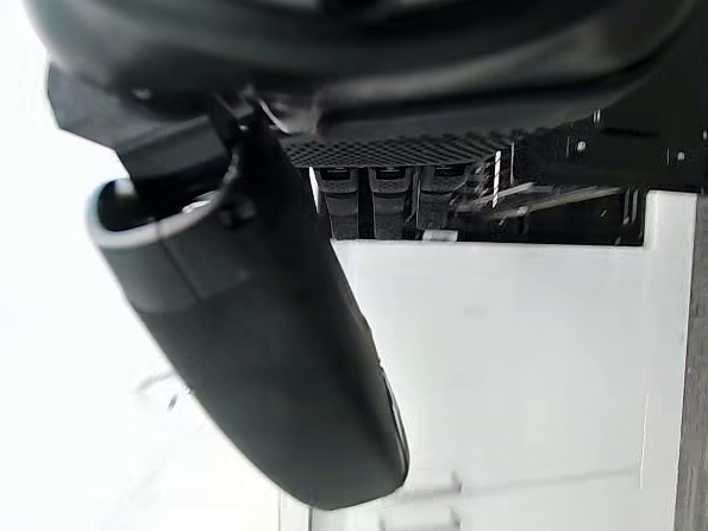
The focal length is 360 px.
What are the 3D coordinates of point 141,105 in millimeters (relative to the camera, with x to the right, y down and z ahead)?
(-28, -21, 47)

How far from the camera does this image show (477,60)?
4.4 cm

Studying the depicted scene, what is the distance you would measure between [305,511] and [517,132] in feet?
1.936

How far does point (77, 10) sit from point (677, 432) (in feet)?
3.215

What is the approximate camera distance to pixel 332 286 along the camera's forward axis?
6.1cm

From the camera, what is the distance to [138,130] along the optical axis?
4.9cm

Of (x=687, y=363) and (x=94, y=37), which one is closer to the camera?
(x=94, y=37)

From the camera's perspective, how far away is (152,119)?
48mm

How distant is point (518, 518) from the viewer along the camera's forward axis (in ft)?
2.007

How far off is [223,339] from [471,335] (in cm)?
59.5

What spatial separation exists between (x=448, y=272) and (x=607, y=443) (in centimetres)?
44.7

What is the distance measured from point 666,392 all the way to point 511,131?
2.870ft

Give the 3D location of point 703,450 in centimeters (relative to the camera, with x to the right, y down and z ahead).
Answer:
(68.7, 36.4, 67.3)

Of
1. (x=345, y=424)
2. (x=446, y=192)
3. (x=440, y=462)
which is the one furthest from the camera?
(x=440, y=462)

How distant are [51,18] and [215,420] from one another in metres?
0.061

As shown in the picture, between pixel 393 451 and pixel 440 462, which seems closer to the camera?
pixel 393 451

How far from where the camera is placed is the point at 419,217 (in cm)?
15.2

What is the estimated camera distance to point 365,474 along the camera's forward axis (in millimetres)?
75

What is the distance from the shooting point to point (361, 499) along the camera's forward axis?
78 mm

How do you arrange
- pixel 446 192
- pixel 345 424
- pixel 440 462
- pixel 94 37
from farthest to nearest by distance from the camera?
pixel 440 462 > pixel 446 192 > pixel 345 424 > pixel 94 37

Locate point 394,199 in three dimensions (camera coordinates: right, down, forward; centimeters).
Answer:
(1.6, -2.6, 14.0)

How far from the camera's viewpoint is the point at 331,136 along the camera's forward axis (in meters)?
0.058
